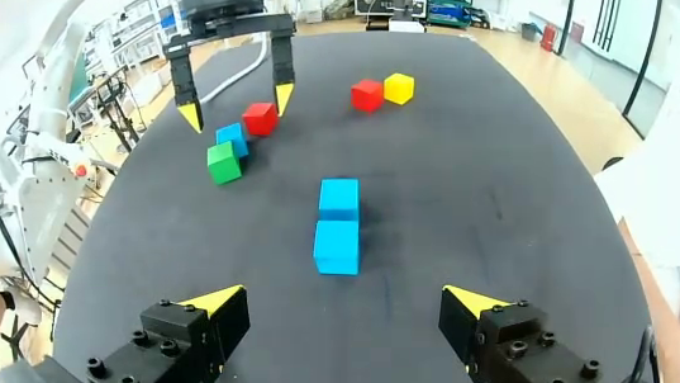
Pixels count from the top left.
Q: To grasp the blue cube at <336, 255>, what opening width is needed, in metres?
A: I'd say 0.030 metres.
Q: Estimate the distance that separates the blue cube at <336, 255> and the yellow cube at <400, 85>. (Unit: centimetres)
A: It comes to 25.0 centimetres.
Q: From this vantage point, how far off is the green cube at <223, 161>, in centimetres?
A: Close to 24.6 centimetres.
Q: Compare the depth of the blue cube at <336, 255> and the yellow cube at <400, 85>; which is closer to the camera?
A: The blue cube is nearer.
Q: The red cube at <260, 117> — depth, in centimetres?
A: About 29.6 centimetres from the camera.
